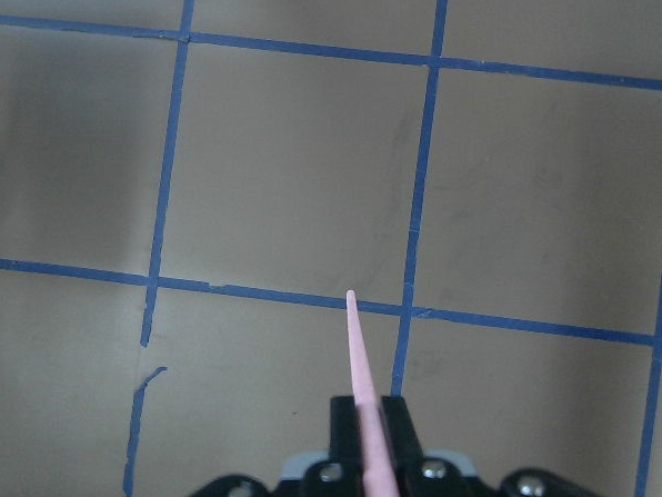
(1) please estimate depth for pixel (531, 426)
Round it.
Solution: 0.48 m.
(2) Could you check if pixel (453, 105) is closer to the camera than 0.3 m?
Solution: No.
